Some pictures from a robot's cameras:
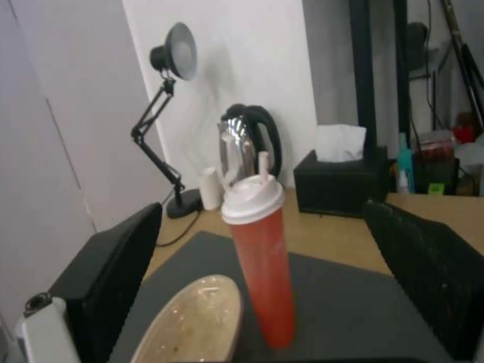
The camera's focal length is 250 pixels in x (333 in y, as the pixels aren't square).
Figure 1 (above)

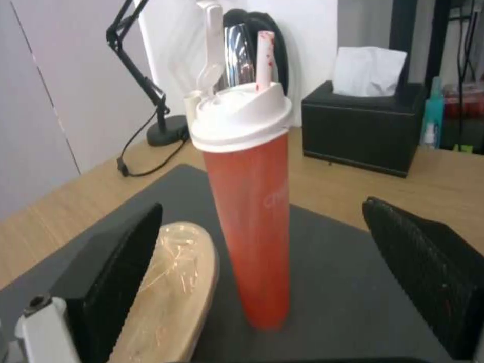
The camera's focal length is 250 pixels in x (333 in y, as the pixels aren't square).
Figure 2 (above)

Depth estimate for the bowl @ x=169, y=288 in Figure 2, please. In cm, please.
Maybe 30.2 cm.
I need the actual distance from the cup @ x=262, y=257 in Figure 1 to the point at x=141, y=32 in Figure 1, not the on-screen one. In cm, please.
Approximately 105.4 cm.
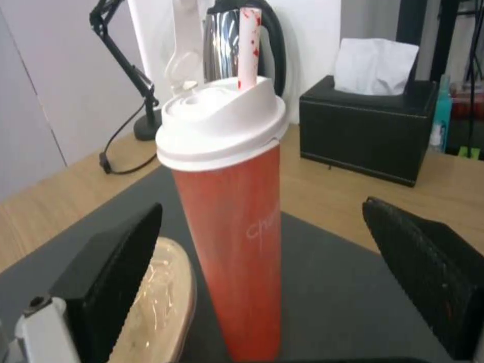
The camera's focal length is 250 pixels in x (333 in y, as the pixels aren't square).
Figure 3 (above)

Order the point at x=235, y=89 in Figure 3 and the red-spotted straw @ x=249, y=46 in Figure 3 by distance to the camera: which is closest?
The red-spotted straw @ x=249, y=46 in Figure 3, it seems.
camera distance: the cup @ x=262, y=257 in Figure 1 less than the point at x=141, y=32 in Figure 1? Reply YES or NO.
YES.
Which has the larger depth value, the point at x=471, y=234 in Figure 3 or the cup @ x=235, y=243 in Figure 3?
My answer is the point at x=471, y=234 in Figure 3.
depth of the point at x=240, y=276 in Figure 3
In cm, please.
Looks like 17.9 cm.
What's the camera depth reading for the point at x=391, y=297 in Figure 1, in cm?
It's roughly 39.8 cm from the lens.
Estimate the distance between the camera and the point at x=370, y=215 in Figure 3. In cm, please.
Approximately 11.7 cm.
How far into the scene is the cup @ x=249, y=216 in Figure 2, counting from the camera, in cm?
21.3 cm, roughly.
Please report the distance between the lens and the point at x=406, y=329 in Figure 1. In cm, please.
About 35.1 cm.
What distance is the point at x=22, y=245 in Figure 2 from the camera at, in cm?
It's about 48.4 cm away.
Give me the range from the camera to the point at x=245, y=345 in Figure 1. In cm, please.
Somewhere near 40.2 cm.
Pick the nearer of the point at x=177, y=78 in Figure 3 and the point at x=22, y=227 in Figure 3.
The point at x=177, y=78 in Figure 3 is in front.
